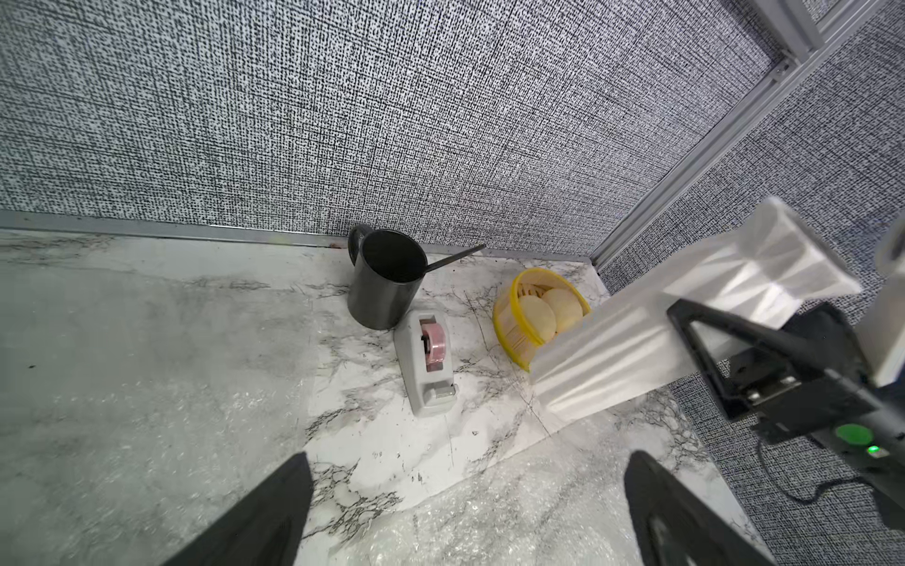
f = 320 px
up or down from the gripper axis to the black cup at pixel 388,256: down
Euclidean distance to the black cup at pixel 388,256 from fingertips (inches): 13.0
